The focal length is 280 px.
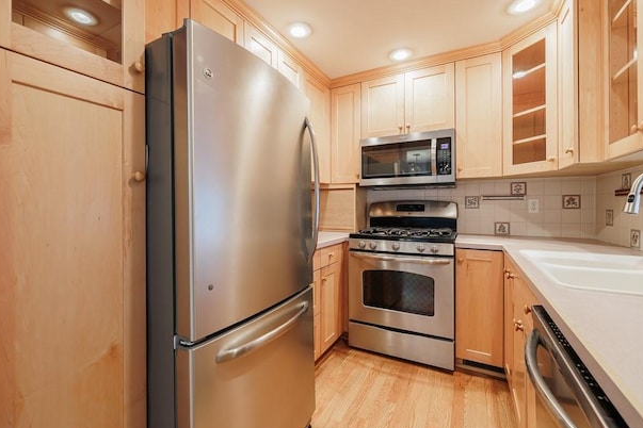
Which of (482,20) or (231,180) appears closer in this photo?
(231,180)

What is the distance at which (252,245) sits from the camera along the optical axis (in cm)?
106

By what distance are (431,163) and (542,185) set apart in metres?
0.88

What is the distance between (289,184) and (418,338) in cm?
158

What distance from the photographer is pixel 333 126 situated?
2.74 meters

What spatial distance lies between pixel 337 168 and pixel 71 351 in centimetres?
226

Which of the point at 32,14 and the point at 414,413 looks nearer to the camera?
the point at 32,14

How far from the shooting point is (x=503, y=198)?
2.41 meters

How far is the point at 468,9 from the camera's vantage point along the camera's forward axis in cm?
174

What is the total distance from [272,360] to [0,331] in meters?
0.84

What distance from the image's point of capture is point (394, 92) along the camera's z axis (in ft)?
8.20

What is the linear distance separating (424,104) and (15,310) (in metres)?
2.62

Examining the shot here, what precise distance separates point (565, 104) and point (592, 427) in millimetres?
1739

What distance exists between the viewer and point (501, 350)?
193 cm

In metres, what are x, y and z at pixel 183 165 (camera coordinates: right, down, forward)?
(-0.44, -0.15, 0.88)

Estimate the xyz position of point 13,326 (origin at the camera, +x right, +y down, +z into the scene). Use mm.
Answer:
(-783, 285, 704)

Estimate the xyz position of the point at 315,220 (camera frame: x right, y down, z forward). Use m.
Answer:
(-0.03, 0.03, 1.43)

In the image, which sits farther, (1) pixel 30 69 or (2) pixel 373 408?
(2) pixel 373 408

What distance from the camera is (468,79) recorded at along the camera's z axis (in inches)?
88.7

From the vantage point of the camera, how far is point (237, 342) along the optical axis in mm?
1012

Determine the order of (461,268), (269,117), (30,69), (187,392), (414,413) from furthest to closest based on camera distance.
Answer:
(461,268)
(414,413)
(269,117)
(187,392)
(30,69)

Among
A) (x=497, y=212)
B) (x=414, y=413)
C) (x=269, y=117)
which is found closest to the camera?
(x=269, y=117)

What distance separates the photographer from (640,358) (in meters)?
0.50
